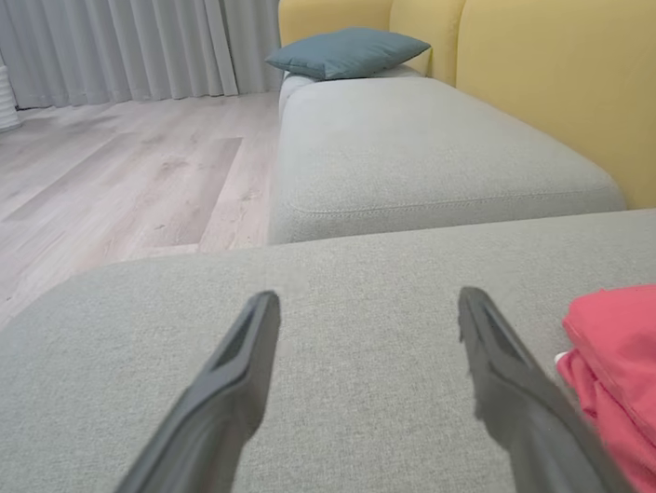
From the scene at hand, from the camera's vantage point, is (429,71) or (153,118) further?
(153,118)

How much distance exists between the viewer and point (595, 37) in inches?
31.08

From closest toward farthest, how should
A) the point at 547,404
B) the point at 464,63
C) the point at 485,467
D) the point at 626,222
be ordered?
the point at 547,404 → the point at 485,467 → the point at 626,222 → the point at 464,63

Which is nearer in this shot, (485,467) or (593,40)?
(485,467)

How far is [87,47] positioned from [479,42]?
127.22 inches

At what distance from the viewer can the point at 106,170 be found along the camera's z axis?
2090 millimetres

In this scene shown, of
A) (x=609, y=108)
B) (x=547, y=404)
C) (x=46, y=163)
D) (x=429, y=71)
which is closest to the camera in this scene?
(x=547, y=404)

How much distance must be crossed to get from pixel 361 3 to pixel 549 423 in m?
2.945

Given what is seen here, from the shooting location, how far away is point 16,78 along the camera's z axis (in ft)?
11.774

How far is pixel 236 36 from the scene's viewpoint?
355.1cm

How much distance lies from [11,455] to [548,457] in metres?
0.321

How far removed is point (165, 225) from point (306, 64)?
0.780 meters

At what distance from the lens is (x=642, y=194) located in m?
0.694

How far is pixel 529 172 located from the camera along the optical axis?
27.20 inches

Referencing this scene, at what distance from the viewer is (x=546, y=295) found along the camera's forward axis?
1.125ft

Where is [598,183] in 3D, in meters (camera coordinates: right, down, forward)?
(0.430, -0.101, 0.687)

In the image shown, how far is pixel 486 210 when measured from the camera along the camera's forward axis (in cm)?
65.4

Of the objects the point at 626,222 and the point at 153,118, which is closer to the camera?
the point at 626,222

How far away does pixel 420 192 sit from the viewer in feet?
2.200

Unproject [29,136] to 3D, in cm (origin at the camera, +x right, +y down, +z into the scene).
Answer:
(-175.4, -64.6, 280.5)

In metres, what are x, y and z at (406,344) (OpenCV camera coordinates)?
(0.055, 0.069, 0.313)

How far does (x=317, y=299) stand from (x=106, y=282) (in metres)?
0.227

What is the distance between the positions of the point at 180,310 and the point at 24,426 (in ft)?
0.432
